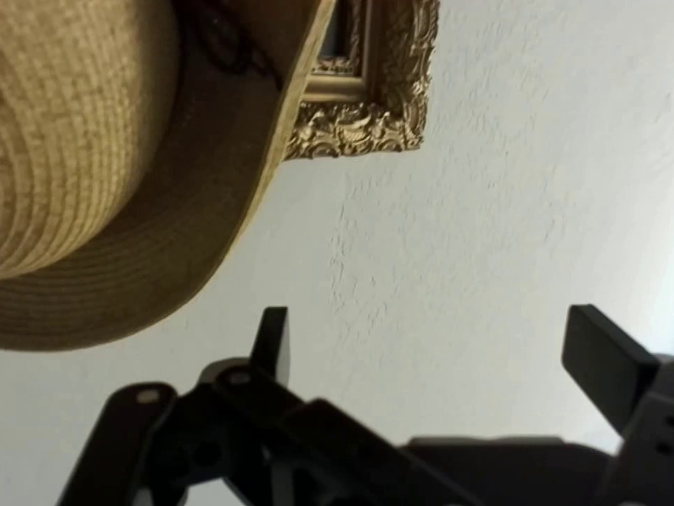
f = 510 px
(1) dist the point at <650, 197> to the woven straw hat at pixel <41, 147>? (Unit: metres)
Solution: They're about 1.050 m apart.
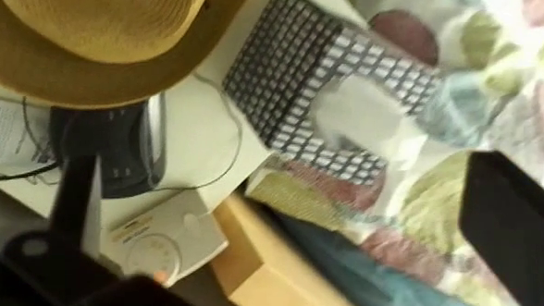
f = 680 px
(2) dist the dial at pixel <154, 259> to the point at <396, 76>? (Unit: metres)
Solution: They're about 0.284 m apart.
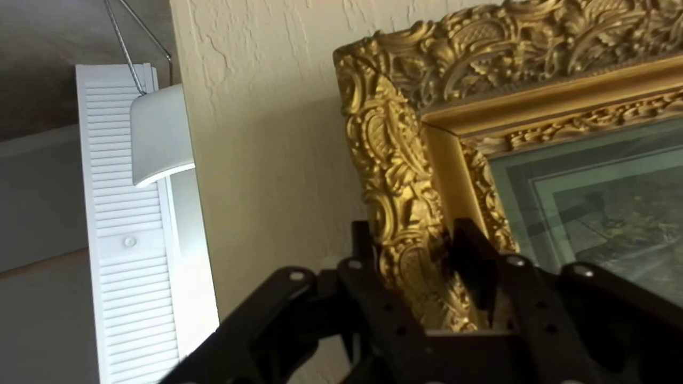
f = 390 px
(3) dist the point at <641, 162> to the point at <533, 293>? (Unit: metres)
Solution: They're about 0.143 m apart.
